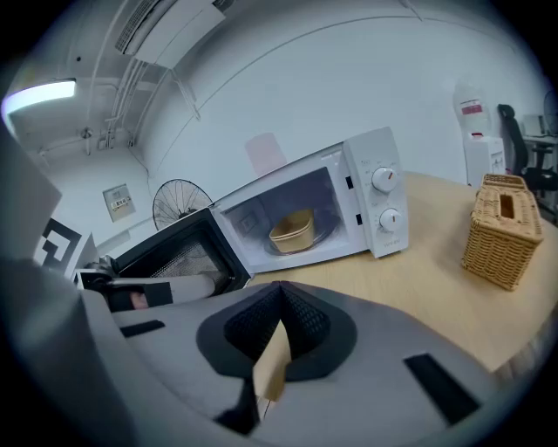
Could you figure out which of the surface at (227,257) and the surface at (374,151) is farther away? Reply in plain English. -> The surface at (227,257) is the more distant one.
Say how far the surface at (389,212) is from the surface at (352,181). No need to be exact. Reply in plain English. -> Roughly 9 cm in a straight line.
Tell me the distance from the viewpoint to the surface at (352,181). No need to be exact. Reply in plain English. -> 23 cm or so.
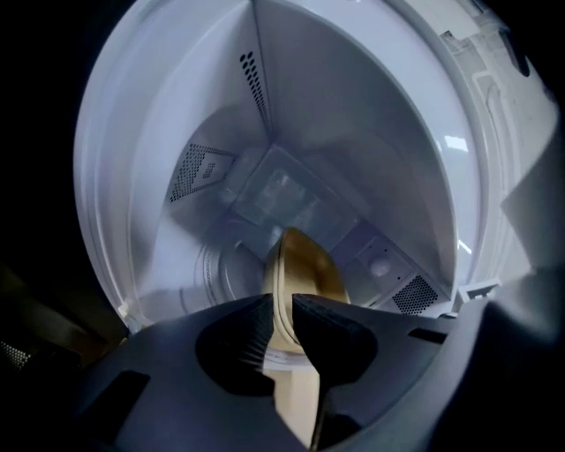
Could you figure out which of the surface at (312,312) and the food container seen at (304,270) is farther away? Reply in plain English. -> The food container seen at (304,270) is the more distant one.
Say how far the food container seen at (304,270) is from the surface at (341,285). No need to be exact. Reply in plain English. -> Roughly 6 cm in a straight line.
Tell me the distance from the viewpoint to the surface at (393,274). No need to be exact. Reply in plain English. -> 19 cm or so.
